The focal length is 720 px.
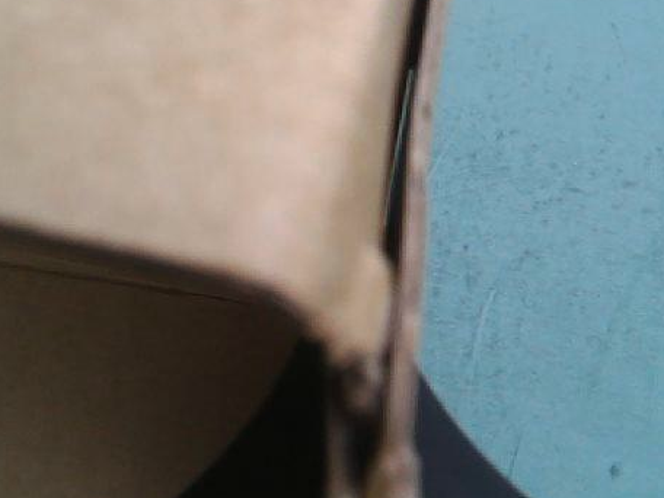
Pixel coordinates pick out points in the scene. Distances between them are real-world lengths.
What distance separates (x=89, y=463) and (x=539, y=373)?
148 mm

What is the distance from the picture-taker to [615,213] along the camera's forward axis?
0.870 ft

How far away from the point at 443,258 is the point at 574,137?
72mm

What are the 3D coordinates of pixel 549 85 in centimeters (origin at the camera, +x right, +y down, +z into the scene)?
(8.6, -6.5, 28.1)

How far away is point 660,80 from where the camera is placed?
0.926ft

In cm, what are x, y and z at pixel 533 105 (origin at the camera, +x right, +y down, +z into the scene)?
(7.9, -5.6, 27.8)

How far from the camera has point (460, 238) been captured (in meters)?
0.261

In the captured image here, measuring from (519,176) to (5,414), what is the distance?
0.631 ft

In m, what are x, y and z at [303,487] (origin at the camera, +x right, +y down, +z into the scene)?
(-0.003, 0.025, 0.079)

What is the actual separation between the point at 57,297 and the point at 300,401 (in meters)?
0.164

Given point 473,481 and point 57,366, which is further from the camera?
point 57,366

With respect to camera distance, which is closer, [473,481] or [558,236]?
[473,481]

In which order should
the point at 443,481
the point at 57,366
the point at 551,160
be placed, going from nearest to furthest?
the point at 443,481, the point at 57,366, the point at 551,160

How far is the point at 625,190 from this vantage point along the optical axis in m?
0.268

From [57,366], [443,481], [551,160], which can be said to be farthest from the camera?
[551,160]

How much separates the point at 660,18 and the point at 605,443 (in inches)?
6.79

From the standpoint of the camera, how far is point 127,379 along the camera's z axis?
0.234 meters

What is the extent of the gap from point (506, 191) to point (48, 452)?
0.178m

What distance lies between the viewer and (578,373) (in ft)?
0.812

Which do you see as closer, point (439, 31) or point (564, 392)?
point (564, 392)

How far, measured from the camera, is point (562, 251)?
0.260 m

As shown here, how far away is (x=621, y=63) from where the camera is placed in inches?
11.19

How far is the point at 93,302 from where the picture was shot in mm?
238
